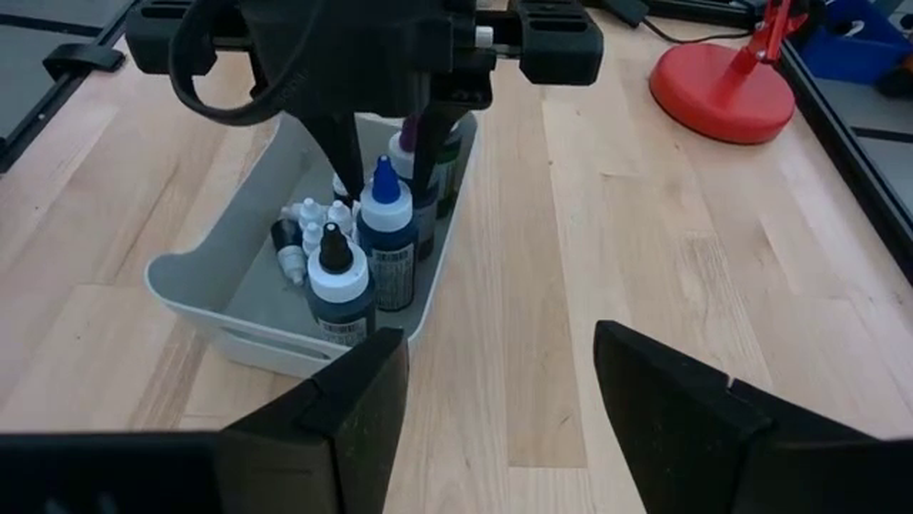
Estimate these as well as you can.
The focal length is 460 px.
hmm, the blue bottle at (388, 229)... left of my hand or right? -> left
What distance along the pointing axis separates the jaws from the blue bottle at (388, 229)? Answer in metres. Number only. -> 0.134
